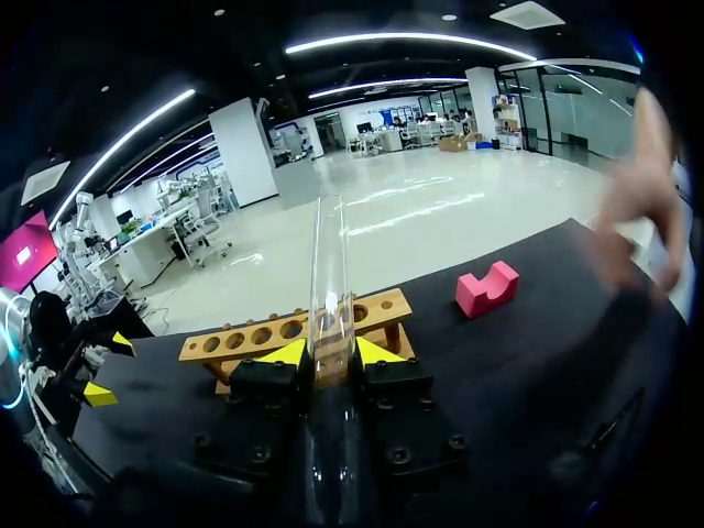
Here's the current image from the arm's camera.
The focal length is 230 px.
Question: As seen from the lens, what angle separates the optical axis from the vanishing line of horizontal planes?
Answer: 33°

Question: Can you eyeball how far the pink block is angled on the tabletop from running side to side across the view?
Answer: 10°

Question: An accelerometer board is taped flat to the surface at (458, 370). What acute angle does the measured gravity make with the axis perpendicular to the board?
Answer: 0°

